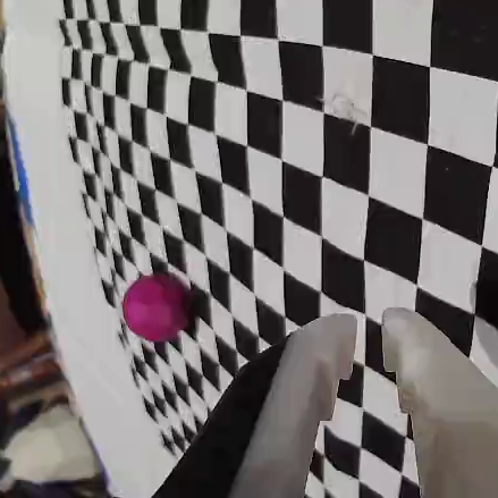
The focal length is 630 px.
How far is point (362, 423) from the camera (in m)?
0.21
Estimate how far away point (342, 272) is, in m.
0.19
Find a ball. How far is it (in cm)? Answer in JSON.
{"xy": [155, 304], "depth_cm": 27.8}
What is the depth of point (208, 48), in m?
0.21
